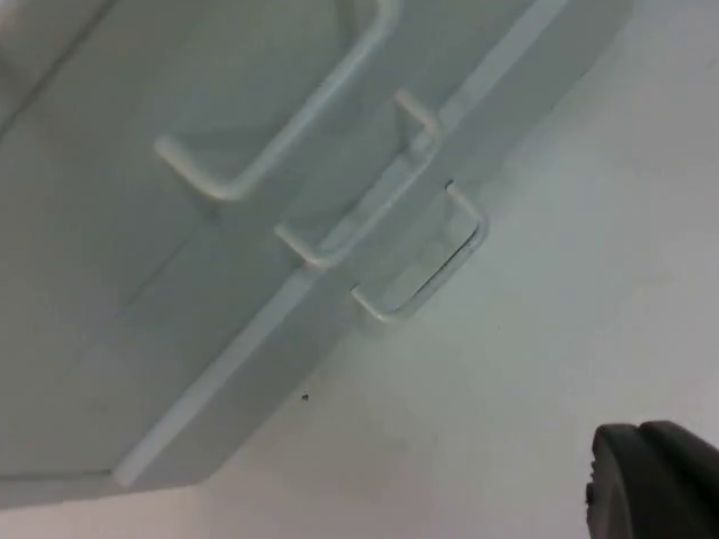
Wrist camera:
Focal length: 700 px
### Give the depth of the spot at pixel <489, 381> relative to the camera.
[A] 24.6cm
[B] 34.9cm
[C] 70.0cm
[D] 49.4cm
B

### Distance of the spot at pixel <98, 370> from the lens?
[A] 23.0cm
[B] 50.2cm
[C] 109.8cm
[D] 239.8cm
A

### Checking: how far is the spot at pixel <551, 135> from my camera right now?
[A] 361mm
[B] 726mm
A

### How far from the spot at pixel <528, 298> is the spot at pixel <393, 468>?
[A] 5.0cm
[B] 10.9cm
B

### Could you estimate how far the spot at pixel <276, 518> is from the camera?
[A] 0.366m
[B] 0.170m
A

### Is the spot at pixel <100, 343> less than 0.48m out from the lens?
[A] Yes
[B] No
A

